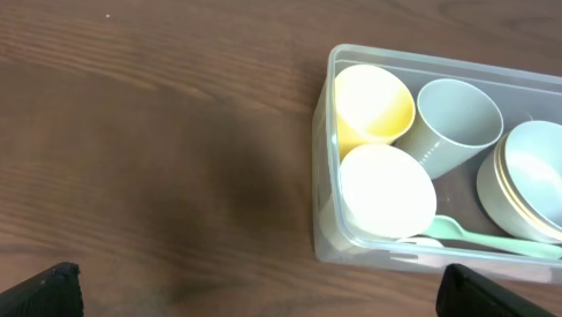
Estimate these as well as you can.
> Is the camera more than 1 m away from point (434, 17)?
Nope
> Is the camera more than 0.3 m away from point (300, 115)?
Yep
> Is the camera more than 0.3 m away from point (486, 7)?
Yep
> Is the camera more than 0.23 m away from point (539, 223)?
Yep
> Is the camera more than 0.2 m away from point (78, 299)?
Nope
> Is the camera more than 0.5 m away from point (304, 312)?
Nope
